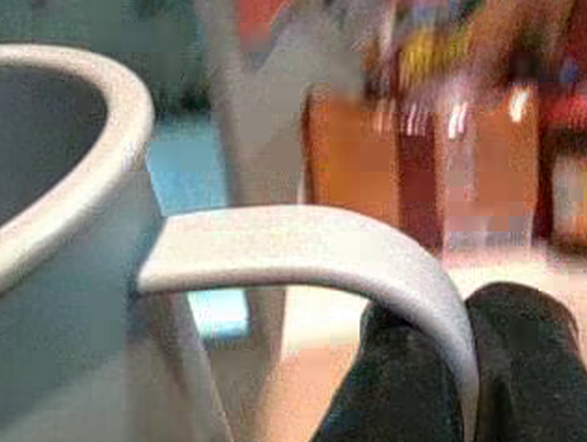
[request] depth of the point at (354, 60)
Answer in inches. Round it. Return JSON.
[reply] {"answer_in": 21}
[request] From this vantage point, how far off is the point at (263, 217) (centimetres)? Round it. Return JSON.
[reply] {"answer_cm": 9}
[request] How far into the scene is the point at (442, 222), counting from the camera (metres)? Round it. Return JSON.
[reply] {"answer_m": 0.51}
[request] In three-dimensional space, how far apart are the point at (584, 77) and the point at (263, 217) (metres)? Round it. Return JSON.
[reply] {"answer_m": 0.45}
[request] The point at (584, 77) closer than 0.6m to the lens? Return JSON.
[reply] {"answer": true}
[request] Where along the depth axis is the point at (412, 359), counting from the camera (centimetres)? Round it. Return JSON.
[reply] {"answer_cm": 8}
